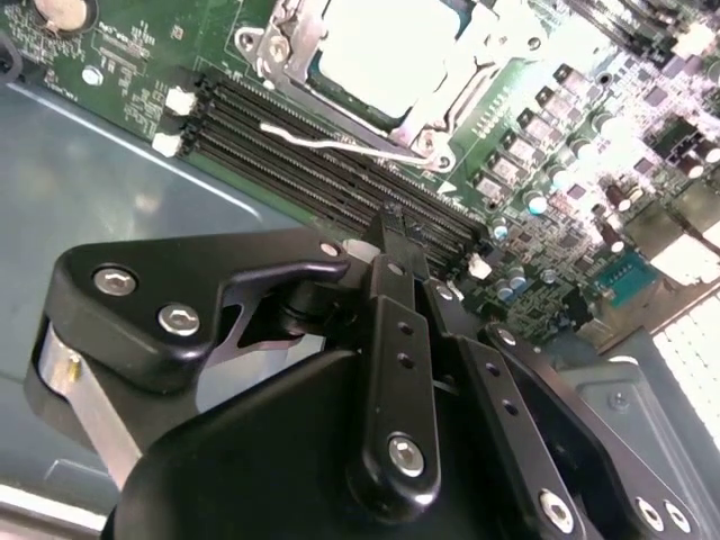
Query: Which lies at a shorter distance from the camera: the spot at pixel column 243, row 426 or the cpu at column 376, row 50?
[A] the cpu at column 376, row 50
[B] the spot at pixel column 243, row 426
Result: B
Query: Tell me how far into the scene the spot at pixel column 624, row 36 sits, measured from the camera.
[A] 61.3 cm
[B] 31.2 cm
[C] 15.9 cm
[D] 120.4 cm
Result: C
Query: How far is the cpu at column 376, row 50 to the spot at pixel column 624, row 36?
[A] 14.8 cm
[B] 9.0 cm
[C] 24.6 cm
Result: B
